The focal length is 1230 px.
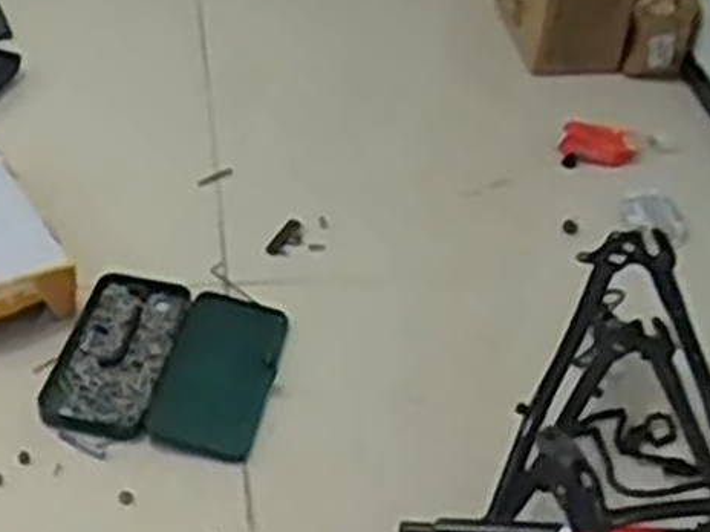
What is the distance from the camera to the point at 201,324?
1447mm

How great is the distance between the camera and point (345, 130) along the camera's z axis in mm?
1784

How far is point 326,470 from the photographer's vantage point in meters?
1.30

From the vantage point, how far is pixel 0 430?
1322 mm

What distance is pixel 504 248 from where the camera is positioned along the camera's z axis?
1733 mm

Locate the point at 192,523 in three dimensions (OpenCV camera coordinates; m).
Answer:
(-0.168, 0.266, 1.262)

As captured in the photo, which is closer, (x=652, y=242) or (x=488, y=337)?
(x=652, y=242)

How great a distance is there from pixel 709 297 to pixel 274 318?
0.54 meters

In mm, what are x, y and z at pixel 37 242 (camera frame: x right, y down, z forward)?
(-386, -29, 1474)

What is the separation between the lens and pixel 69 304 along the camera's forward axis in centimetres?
146.5

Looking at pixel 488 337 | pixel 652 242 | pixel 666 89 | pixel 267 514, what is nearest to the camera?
pixel 267 514

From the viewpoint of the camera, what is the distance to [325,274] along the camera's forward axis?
1.70 meters

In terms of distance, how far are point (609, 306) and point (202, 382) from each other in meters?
0.51

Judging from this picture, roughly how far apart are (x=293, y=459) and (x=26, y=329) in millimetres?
356

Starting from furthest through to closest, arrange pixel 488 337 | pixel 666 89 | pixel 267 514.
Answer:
pixel 666 89, pixel 488 337, pixel 267 514

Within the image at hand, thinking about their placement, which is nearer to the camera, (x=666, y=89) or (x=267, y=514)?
(x=267, y=514)

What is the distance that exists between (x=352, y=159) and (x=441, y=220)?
15.4 cm

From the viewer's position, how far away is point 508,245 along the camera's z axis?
173.1 centimetres

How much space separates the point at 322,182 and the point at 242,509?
0.58 metres

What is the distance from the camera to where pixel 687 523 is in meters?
1.19

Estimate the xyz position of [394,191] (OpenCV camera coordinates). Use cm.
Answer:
(5.5, -10.7, 177.3)

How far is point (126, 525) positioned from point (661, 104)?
43.40 inches
